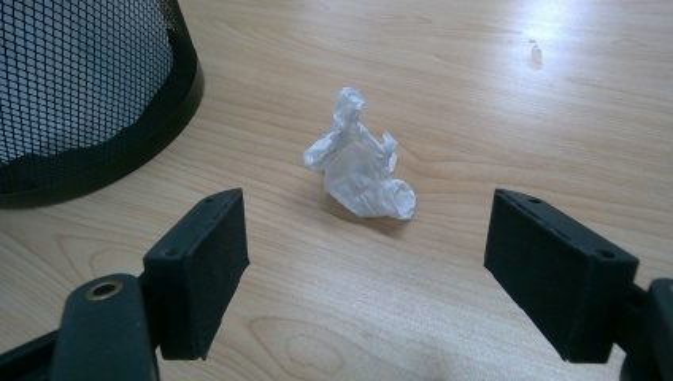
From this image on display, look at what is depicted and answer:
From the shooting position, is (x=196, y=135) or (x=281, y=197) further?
(x=196, y=135)

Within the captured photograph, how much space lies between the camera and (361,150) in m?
0.160

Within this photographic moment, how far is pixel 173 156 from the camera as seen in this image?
0.224 metres

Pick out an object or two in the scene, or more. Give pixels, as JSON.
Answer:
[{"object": "black metal mesh basket", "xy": [81, 88]}]

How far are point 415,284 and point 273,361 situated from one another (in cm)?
6.9

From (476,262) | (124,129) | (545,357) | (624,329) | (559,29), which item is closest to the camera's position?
(624,329)

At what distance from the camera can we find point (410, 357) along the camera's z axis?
0.139m

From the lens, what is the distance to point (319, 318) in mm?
152

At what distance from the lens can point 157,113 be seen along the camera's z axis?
0.232 m

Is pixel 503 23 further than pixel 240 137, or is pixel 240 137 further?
pixel 503 23

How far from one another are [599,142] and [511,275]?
0.160 meters

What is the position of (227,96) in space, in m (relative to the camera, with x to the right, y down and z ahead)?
(-0.081, -0.071, 0.259)

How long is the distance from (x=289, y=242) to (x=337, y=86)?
0.130 metres

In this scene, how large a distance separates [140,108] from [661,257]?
0.301 m

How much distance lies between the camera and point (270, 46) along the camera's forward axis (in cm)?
29.8

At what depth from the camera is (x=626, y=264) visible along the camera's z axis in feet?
0.209

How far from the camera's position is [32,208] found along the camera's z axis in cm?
20.8

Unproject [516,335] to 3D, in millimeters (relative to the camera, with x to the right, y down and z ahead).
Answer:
(74, 59, 140)
